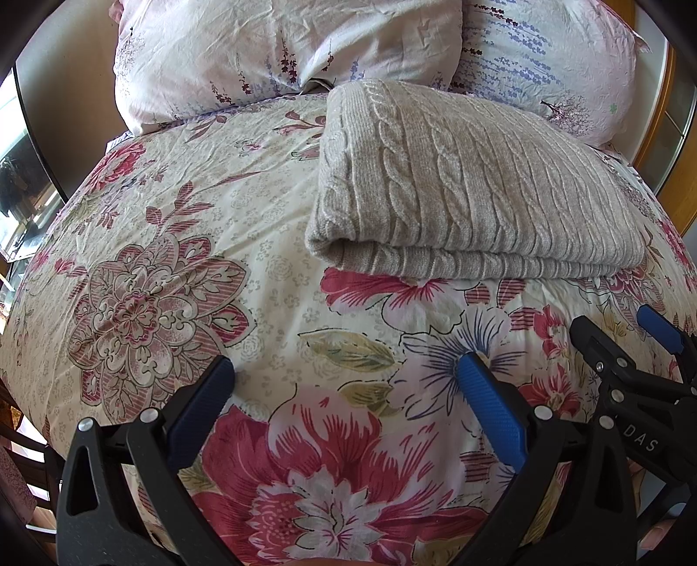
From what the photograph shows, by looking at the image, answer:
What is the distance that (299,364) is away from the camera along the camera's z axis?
0.395ft

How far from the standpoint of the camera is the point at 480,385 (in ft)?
0.29

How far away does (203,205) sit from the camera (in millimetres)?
180

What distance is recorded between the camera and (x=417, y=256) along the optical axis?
13.3cm

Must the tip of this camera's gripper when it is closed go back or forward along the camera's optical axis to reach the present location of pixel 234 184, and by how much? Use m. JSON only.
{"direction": "forward", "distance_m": 0.059}

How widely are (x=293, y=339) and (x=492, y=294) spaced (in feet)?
0.36

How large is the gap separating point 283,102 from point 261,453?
0.36 m

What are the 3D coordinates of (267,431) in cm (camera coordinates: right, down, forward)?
(-3.4, 6.4, 10.1)

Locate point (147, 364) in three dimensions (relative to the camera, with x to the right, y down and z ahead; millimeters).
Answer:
(-113, 45, 116)

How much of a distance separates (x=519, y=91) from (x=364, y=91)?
0.32 meters

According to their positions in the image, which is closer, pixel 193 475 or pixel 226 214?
pixel 193 475

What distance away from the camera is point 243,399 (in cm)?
11.0

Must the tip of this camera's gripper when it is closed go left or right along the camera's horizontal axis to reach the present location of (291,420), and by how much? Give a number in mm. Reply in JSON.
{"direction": "left", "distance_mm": 24}

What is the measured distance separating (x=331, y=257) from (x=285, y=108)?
0.26m

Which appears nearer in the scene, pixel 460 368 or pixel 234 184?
pixel 460 368

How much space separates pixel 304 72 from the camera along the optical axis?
260mm

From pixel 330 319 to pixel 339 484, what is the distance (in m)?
0.08

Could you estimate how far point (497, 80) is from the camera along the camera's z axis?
26.8 centimetres

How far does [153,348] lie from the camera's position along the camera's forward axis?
0.12 m

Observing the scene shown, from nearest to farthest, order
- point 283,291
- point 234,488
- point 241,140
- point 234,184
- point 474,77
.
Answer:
point 234,488
point 283,291
point 234,184
point 241,140
point 474,77

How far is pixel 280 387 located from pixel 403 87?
22.0 cm

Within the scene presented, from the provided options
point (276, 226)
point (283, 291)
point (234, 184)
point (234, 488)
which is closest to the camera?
point (234, 488)

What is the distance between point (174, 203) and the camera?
18.6 cm

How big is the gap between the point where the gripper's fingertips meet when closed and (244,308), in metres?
0.06

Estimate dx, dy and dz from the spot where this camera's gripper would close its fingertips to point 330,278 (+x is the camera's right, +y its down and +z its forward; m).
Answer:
(-0.009, -0.038, 0.015)

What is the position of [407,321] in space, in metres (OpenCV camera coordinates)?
(0.030, 0.018, 0.130)

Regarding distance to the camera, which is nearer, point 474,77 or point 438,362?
point 438,362
